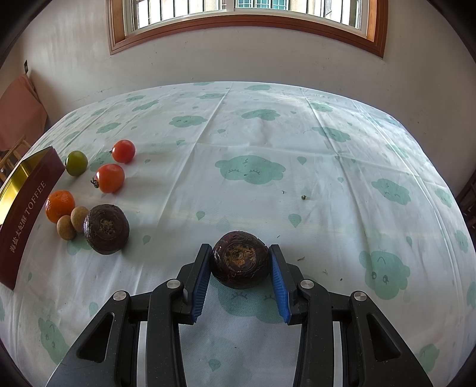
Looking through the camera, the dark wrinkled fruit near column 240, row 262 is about 10.3 cm away.
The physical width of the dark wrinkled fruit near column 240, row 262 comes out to 3.6 cm.
